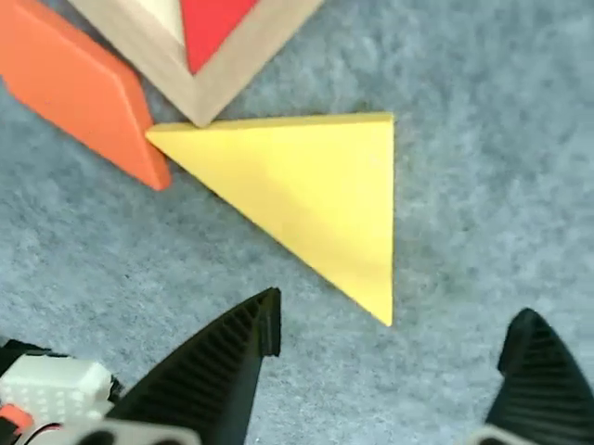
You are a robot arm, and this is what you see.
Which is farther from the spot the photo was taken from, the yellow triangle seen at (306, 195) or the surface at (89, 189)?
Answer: I'd go with the surface at (89, 189).
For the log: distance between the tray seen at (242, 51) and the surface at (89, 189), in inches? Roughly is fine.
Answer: I'd say 3 in.
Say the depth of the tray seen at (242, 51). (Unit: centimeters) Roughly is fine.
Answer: It's roughly 10 cm from the lens.
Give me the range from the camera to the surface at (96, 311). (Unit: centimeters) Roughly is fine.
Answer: 18 cm from the camera.
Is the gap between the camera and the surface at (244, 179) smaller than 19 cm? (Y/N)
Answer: Y
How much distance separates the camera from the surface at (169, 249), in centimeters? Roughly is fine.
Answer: 15 cm from the camera.
